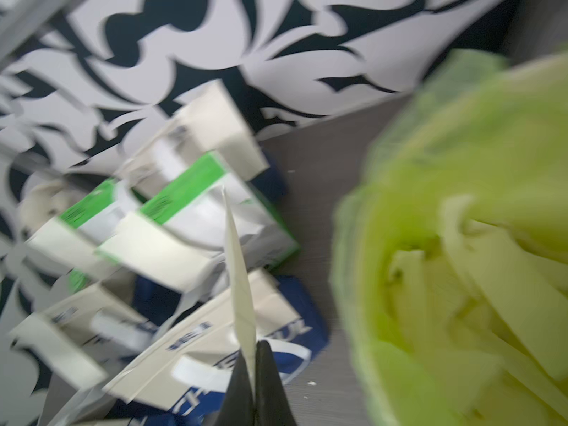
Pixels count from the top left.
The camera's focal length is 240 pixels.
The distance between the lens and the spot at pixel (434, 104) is 6.2 inches.
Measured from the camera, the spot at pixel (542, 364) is 10.2 inches away.
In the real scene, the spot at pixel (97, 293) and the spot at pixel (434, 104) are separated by 15.4 inches, point to point.
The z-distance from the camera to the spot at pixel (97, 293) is 11.3 inches.
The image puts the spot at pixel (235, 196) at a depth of 12.0 inches.
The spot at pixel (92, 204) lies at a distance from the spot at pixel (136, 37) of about 11.1 inches.
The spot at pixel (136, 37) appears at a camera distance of 15.6 inches.
